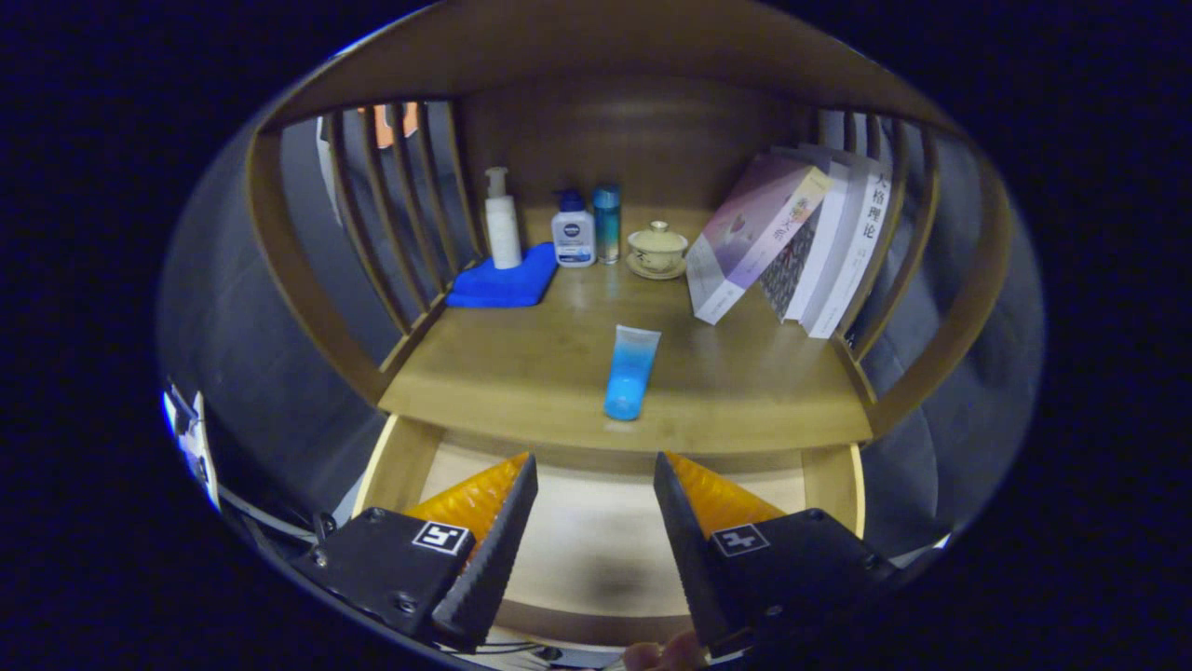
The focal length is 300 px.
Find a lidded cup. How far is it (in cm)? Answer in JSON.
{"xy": [658, 250], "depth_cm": 36.7}
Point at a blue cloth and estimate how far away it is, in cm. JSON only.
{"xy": [503, 282], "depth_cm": 37.5}
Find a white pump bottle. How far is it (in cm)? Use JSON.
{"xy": [503, 224], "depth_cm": 39.5}
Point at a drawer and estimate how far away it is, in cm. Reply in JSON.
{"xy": [596, 549], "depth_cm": 24.4}
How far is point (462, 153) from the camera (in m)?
0.329
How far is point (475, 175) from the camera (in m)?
0.370
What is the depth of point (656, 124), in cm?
29.5
